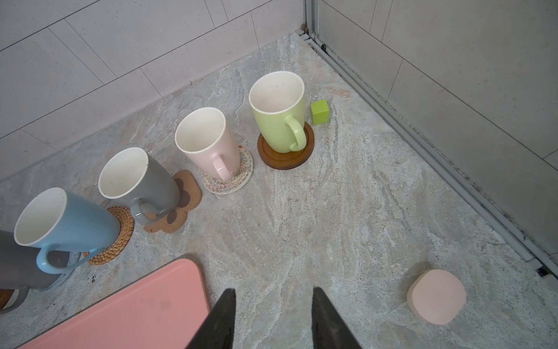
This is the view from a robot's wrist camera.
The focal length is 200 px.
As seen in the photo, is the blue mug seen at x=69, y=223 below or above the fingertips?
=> above
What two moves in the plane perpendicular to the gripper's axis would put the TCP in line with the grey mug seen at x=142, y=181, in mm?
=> left: 182, down: 31
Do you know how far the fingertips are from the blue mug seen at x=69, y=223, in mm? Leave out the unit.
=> 349
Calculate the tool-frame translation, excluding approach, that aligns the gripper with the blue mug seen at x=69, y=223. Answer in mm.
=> left: 295, down: 85
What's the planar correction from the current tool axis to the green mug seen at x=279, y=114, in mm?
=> right: 10, up: 49
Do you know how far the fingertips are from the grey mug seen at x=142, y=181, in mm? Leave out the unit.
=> 261
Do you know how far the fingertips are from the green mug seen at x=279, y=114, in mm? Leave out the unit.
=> 226
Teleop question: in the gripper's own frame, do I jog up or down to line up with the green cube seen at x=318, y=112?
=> up
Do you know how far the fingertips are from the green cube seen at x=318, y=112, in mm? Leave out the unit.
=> 329
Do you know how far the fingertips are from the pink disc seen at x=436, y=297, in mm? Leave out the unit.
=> 235
